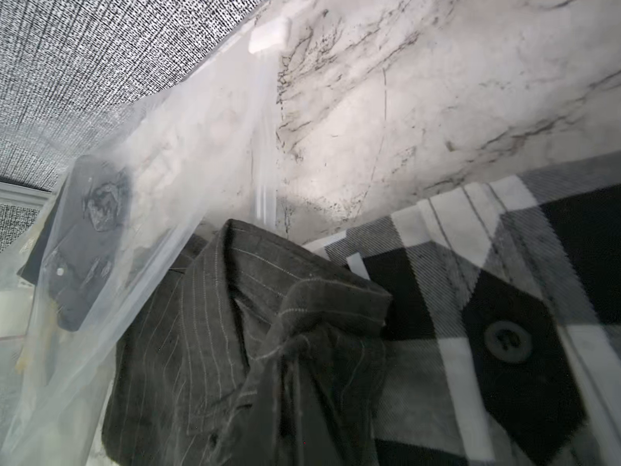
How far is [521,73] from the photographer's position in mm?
124

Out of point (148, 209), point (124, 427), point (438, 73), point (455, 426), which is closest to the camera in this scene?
point (455, 426)

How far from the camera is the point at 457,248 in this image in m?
0.109

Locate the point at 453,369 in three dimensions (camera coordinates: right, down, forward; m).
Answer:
(0.052, 0.046, 0.102)

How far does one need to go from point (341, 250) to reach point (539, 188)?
79 mm

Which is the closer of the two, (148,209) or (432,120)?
(432,120)

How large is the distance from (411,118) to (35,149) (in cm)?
63.7

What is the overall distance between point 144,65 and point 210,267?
27.8 cm

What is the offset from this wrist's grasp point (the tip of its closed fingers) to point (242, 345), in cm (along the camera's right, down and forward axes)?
(-3.0, 1.0, 4.7)

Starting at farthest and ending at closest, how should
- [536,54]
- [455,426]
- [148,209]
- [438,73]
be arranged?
[148,209] > [438,73] > [536,54] > [455,426]

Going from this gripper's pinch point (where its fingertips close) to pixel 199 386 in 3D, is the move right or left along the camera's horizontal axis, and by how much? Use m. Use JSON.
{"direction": "left", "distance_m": 0.060}

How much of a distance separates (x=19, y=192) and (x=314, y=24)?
0.809 m

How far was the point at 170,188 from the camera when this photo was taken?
0.285 m

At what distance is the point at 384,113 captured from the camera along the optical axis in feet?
0.522

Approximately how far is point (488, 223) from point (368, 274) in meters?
0.050

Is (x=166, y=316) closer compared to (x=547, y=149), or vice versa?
(x=547, y=149)

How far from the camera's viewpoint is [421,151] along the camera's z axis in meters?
0.143

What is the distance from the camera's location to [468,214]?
11.0 centimetres

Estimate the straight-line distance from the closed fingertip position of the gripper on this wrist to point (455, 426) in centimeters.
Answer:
6.0

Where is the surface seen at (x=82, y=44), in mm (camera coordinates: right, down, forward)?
(-252, -195, 261)

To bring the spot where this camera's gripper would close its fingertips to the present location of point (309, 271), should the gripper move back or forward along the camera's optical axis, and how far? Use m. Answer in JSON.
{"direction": "forward", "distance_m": 0.032}

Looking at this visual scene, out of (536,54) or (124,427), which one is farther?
(124,427)

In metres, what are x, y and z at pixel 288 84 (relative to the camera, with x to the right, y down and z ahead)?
(-0.019, -0.112, 0.207)

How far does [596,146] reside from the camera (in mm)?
107

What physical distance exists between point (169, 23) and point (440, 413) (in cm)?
35.9

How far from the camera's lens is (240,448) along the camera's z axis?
0.200ft

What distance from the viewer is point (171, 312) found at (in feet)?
0.643
